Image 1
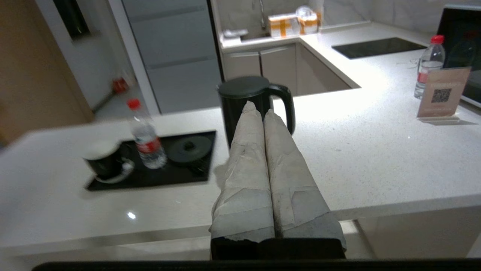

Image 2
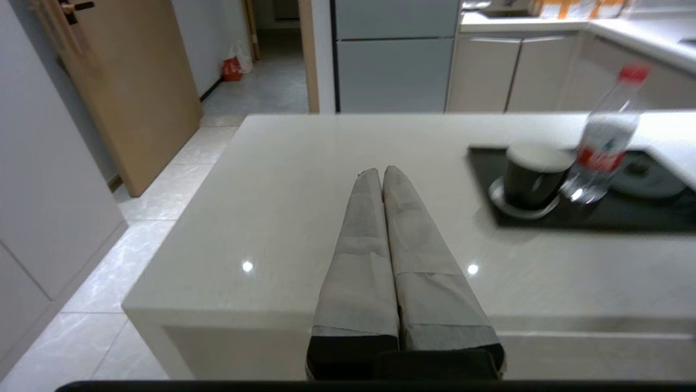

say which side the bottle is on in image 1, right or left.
Left.

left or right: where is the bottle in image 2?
Right.

